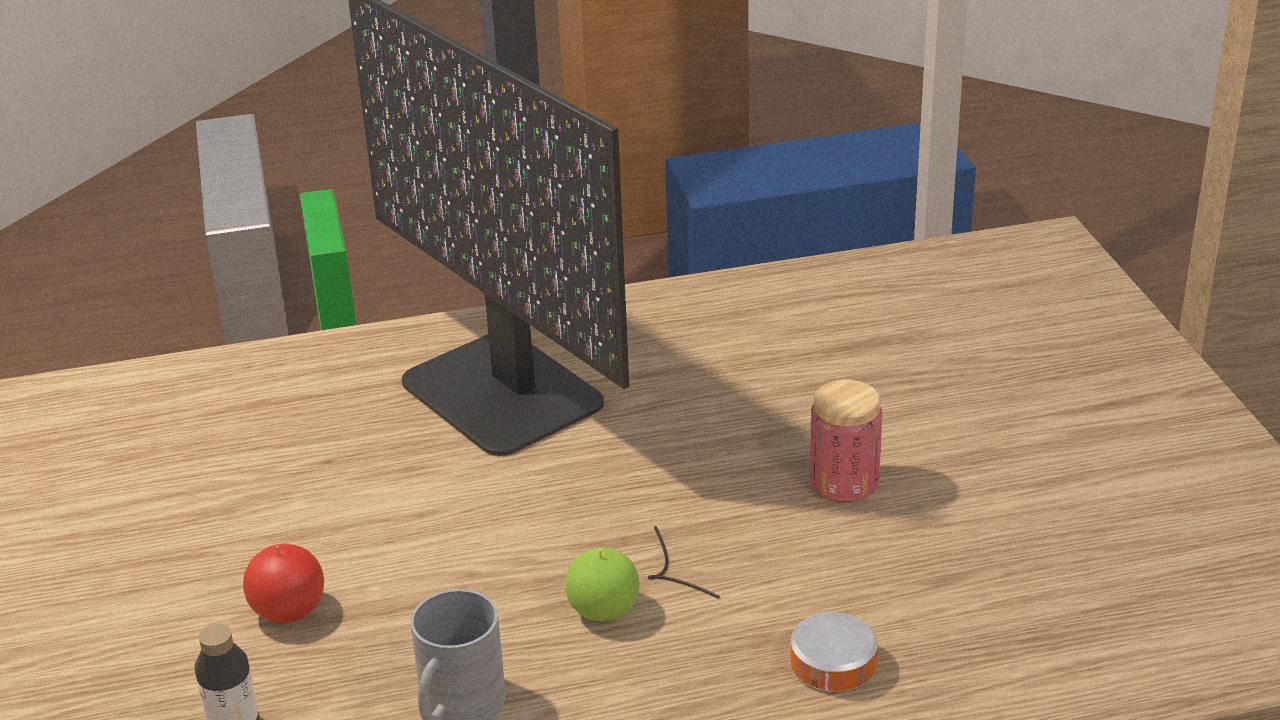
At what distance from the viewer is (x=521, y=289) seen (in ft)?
6.910

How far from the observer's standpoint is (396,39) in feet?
6.952

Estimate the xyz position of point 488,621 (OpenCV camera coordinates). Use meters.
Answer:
(-0.147, 0.253, 1.798)

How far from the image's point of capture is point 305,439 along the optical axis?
86.15 inches

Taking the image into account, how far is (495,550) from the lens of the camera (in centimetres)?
200.6

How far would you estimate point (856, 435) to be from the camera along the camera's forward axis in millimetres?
1999

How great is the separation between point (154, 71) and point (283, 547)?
2901 millimetres

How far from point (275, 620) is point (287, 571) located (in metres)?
0.057

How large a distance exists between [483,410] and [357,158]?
94.34 inches

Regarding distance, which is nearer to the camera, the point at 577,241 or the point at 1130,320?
the point at 577,241

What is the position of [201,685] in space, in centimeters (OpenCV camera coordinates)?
(-41.2, 30.5, 174.2)

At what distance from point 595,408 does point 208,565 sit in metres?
0.489

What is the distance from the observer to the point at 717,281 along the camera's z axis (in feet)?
8.053

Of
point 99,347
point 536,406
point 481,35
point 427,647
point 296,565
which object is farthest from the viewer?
point 481,35

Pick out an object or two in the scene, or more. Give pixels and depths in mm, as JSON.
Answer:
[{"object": "jar", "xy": [845, 440], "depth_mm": 2002}, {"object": "monitor", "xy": [497, 224], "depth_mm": 2094}]

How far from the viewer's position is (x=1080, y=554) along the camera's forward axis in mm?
1969

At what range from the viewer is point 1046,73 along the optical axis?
182.50 inches

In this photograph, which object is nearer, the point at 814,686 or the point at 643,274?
the point at 814,686
